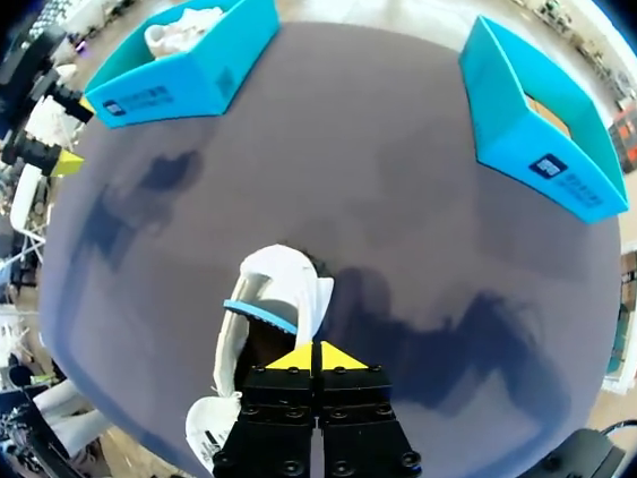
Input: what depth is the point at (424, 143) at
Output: Roughly 30.5 cm from the viewpoint.
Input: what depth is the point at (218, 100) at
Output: Roughly 30.6 cm from the viewpoint.
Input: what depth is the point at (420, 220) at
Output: Roughly 28.4 cm from the viewpoint.
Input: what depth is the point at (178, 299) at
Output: Roughly 28.1 cm from the viewpoint.
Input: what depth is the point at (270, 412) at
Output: Roughly 6.4 cm from the viewpoint.
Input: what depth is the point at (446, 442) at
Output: Roughly 21.8 cm from the viewpoint.
